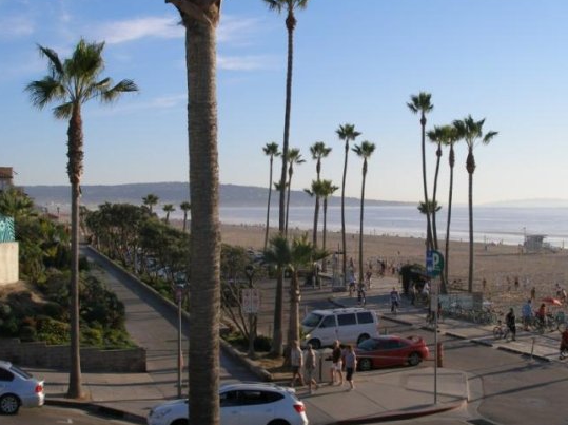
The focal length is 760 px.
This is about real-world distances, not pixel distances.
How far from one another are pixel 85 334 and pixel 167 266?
19.3 metres

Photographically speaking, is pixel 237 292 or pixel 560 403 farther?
pixel 237 292

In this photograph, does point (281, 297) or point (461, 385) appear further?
point (281, 297)

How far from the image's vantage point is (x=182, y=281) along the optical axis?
37.3 metres

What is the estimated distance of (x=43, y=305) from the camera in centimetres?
2588

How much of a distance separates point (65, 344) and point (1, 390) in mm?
6268

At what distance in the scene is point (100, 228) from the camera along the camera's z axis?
2518 inches

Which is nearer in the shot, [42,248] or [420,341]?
[420,341]

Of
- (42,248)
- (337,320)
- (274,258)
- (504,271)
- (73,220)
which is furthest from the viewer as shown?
(504,271)

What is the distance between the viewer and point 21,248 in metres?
31.1

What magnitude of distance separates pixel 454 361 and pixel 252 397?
516 inches

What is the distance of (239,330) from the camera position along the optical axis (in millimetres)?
30472

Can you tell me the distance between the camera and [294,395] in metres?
16.2

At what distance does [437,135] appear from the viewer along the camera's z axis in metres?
53.2

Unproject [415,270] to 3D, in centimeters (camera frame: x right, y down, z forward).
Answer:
(805, 354, 4638)

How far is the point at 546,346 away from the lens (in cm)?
2963

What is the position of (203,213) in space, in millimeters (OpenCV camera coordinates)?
(-822, 12, 7850)

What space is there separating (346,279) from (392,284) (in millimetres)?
5107

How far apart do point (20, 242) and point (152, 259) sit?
22.9 m

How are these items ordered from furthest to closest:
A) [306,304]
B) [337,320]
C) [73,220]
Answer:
[306,304]
[337,320]
[73,220]

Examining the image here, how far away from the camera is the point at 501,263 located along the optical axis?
7838 cm

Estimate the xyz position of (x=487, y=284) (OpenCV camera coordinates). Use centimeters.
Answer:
(1579, 556, 5882)

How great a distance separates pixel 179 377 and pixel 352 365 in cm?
504
